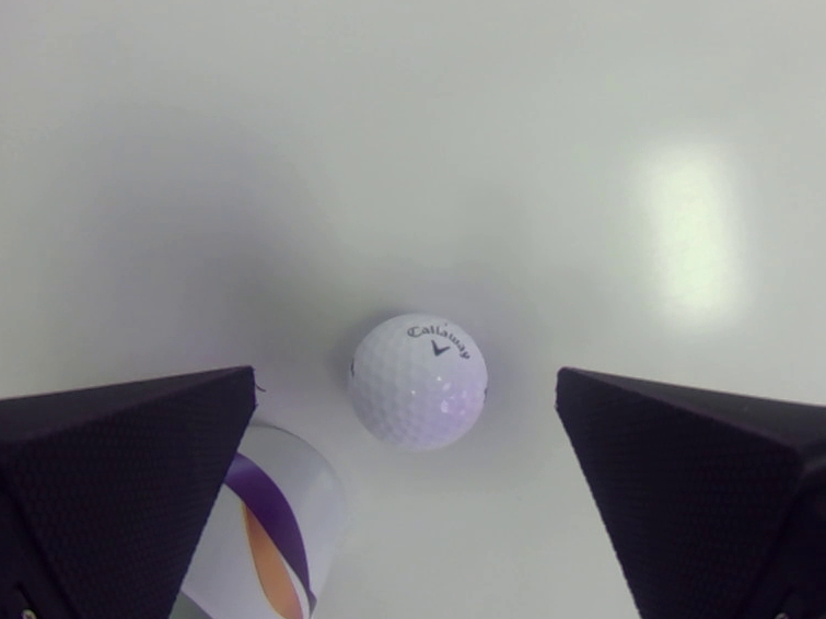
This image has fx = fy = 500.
Prompt: Verify: width of the ball > 70 mm? Reply YES or NO.
Response: NO

